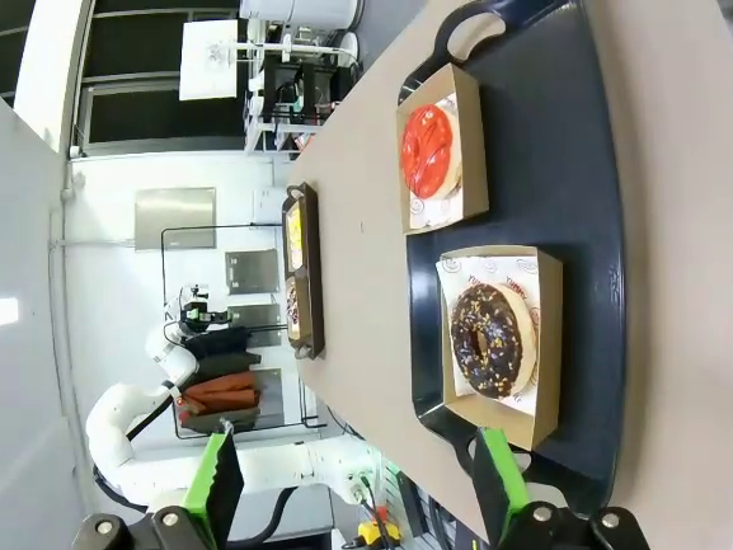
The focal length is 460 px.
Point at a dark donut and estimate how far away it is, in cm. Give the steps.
Pixel: (489, 365)
Opposite edges: (476, 285), (497, 398)
Apparent size = sqrt((497 - 476)^2 + (398 - 285)^2) = 115 px
True size: about 9.2 cm
Depth = focal length * true size / apparent size = 460 * 9.2 / 115 = 36.8 cm
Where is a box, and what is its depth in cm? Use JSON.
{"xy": [450, 81], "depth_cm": 36.9}
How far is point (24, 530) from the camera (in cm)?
228.0
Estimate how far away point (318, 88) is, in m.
3.129
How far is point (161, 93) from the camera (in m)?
4.041
